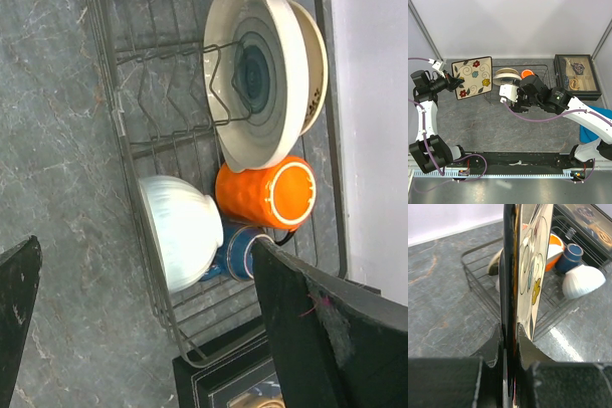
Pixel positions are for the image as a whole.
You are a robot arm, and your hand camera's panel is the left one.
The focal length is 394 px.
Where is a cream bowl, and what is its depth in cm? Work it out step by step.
Pixel: (316, 52)
Opposite edges: (305, 9), (316, 117)
Apparent size = √((316 − 305)² + (117 − 9)²) = 109 px
Physical size ≈ 10.4 cm
Distance from the camera = focal length × physical size / apparent size = 394 × 10.4 / 109 = 37.6 cm
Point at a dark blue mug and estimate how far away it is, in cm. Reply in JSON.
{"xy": [238, 254], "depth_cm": 41.6}
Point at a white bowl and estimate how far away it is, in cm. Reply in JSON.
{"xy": [178, 228], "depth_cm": 34.4}
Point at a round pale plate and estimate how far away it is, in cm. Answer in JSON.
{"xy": [258, 72], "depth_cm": 38.7}
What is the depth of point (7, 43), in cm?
37.5
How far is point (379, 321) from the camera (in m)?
0.072
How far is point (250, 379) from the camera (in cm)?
47.2
